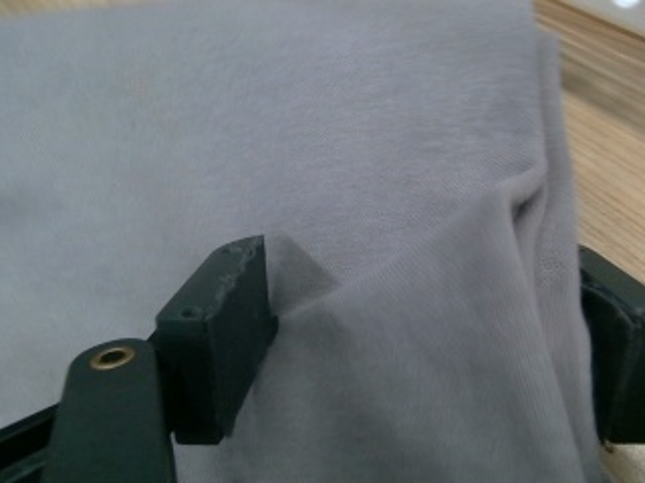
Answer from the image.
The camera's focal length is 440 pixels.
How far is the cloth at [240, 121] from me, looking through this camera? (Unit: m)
0.135

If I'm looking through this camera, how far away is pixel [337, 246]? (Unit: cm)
10.0

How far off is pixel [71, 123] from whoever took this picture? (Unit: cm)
15.7

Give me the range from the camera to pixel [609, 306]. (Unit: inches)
2.6

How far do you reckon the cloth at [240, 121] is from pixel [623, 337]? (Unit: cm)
11.3

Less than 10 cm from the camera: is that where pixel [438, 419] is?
Yes.

